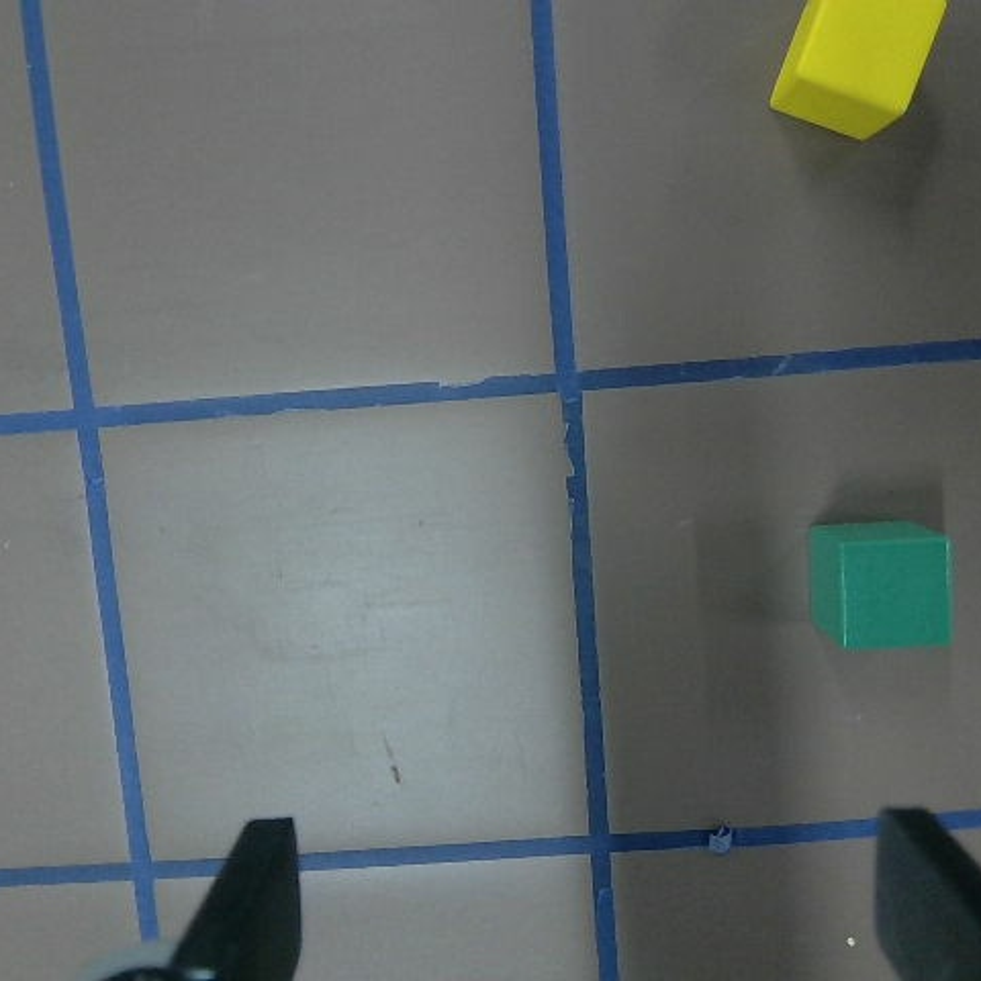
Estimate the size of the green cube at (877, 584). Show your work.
Real span ≈ 6.2 cm
Edge pixels: (810, 584), (951, 584)
Span in pixels = 951 - 810 = 141 px
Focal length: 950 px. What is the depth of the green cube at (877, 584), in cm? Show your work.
Distance = focal length · real span / span in pixels = 950 · 6.2 / 141 = 41.8 cm
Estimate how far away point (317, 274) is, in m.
0.456
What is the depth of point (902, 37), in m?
0.390
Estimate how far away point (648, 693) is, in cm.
47.8
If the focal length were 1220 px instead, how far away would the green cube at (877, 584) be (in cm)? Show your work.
Distance = focal length · real span / span in pixels = 1220 · 6.2 / 141 = 53.6 cm
